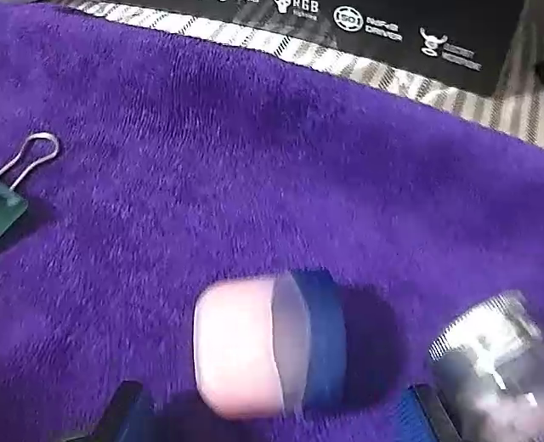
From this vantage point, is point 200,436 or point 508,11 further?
point 508,11

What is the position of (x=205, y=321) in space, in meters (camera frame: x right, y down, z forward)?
(-0.016, 0.024, 0.124)

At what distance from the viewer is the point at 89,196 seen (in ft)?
0.542

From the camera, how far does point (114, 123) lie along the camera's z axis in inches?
6.94

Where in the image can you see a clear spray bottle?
(529, 388)

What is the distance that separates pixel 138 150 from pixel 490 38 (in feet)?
0.439

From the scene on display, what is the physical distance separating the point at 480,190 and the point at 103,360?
11.5cm

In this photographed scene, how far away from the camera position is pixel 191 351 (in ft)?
0.445

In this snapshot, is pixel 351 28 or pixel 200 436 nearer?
pixel 200 436

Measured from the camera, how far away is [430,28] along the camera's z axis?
7.28 inches

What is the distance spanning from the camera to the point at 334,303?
121 millimetres

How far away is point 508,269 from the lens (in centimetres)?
14.0

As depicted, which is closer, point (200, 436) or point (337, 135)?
point (200, 436)

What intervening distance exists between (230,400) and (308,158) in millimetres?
76

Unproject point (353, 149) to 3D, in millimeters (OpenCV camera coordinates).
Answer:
(23, -21, 150)

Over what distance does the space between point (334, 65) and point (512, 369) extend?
0.146 m

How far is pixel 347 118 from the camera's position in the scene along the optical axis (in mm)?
147

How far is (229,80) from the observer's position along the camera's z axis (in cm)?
15.6
